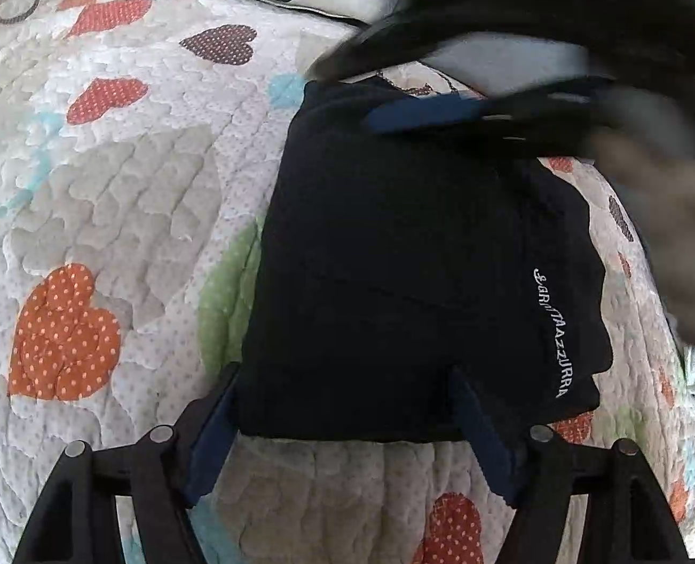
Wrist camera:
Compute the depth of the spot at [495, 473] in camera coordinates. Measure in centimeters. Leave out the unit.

6.8

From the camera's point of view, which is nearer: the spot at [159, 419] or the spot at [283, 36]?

spot at [159, 419]

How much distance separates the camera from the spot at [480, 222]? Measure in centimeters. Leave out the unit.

14.1

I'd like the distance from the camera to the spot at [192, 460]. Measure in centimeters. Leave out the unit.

6.5

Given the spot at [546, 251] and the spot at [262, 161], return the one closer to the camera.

spot at [546, 251]

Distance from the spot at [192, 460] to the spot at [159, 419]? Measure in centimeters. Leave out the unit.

4.2

